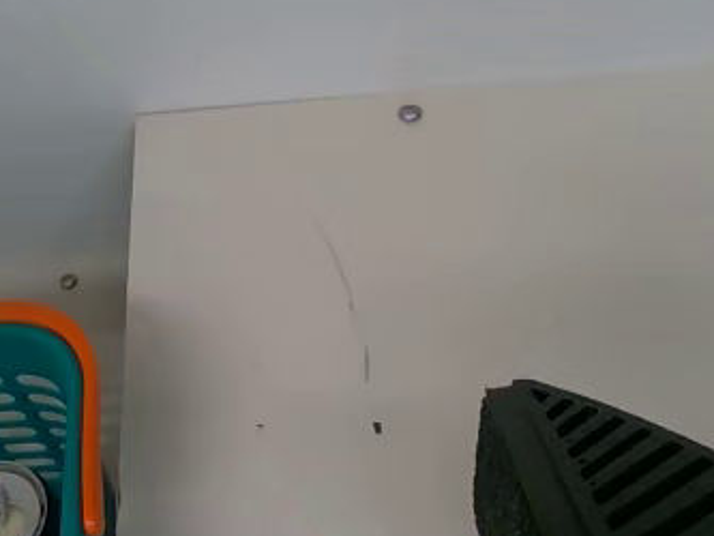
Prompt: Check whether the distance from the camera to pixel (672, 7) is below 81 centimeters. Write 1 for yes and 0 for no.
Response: 1

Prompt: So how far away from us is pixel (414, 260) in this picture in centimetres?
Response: approx. 46.1 centimeters

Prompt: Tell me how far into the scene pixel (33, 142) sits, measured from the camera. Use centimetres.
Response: approx. 52.6 centimeters

